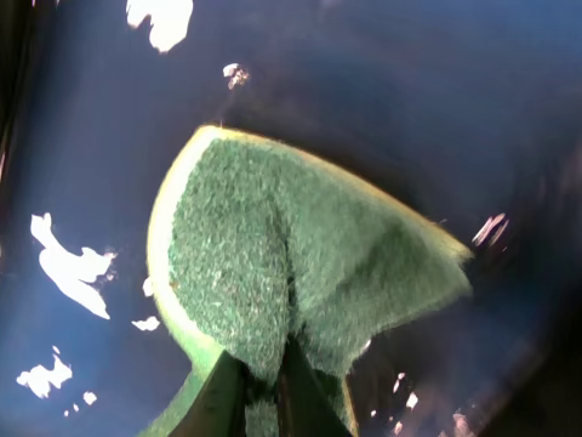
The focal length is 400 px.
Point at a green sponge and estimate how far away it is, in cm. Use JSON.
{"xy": [290, 250], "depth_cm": 10.1}
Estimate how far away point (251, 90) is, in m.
0.101
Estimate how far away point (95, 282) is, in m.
0.124
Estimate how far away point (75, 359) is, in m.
0.135
